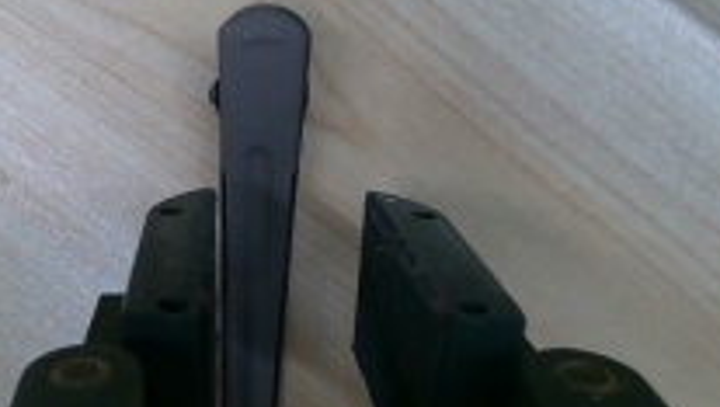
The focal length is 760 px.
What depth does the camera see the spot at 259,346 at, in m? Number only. 0.107
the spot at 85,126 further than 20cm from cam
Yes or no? No.
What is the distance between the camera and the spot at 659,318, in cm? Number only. 12.3
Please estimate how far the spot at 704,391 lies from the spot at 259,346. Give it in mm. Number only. 69
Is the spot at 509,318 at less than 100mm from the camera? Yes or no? Yes.
